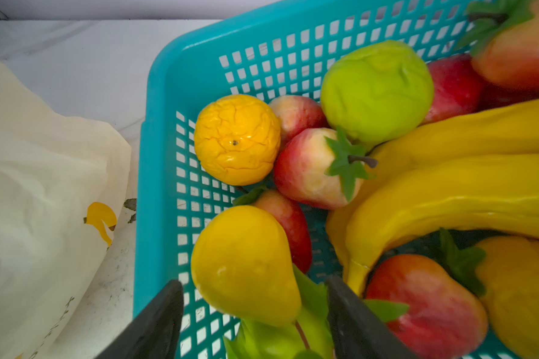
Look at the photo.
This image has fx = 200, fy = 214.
Q: Suppose the green fruit at (377, 84) is to be moved into the yellow fruit at (238, 122)'s column of the photo. Is the needed shift toward the left?
Options: yes | no
A: yes
Q: Which direction, left or right from the camera's perspective, does the green fruit at (377, 84) travel if someone pushes it directly toward the yellow fruit at (238, 122)?
Options: left | right
A: left
